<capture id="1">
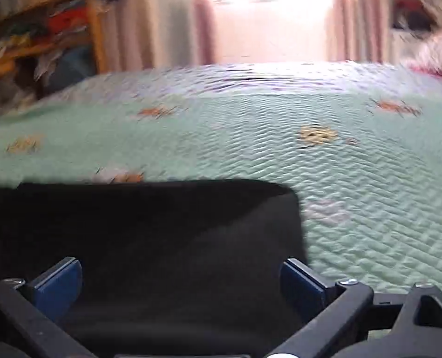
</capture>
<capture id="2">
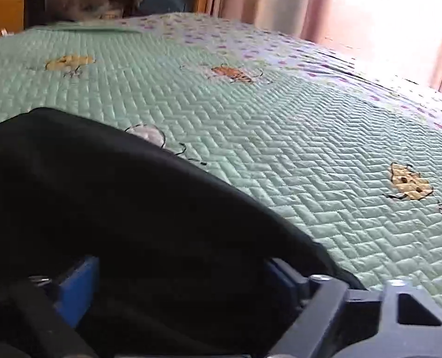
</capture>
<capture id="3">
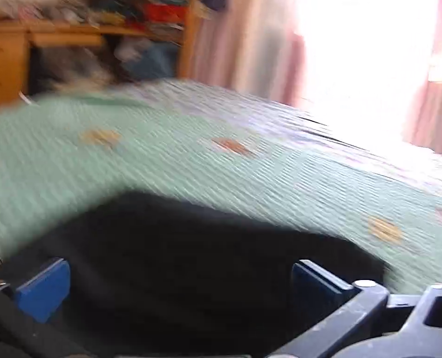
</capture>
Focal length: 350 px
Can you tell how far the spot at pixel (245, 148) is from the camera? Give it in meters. 0.801 meters
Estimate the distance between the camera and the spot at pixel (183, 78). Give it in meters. 2.261 meters
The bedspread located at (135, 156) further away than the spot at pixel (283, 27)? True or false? False
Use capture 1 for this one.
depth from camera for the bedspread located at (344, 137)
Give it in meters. 0.546 meters
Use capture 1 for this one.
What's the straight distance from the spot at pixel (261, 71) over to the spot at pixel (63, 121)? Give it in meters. 0.755 meters
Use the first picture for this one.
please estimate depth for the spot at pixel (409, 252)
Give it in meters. 0.271 meters
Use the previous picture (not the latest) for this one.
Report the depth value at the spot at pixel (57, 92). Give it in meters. 0.469 meters
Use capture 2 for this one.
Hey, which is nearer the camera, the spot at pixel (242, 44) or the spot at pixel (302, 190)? The spot at pixel (302, 190)
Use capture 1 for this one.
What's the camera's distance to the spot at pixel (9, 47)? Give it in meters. 1.836 meters
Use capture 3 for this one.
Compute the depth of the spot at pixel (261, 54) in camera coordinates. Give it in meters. 2.289 meters
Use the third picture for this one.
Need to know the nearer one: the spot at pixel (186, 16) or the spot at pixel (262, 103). The spot at pixel (262, 103)
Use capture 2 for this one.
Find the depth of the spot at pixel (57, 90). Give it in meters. 0.477 meters
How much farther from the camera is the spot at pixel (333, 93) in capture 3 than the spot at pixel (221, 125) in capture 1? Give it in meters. 1.663 meters
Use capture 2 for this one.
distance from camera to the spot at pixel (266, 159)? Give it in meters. 0.414 meters
